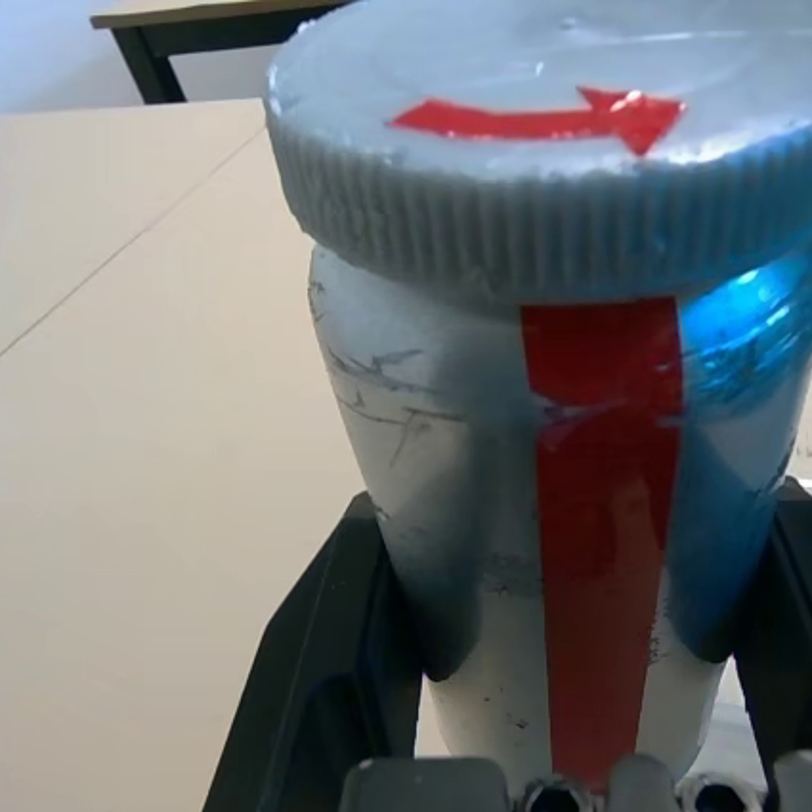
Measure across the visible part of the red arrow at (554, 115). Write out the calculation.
Actual span ≈ 2.1 cm
Endpoints: (423, 103), (674, 126)
Apparent span = √((674 − 423)² + (126 − 103)²) = 252 px
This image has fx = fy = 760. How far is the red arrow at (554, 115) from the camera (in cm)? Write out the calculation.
Distance = focal length × actual span / apparent span = 760 × 2.1 / 252 = 6.3 cm
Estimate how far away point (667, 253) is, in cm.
6.0
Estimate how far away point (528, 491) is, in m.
0.077
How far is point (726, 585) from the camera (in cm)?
9.7
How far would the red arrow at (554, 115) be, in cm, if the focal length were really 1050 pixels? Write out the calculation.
Distance = focal length × actual span / apparent span = 1050 × 2.1 / 252 = 8.8 cm
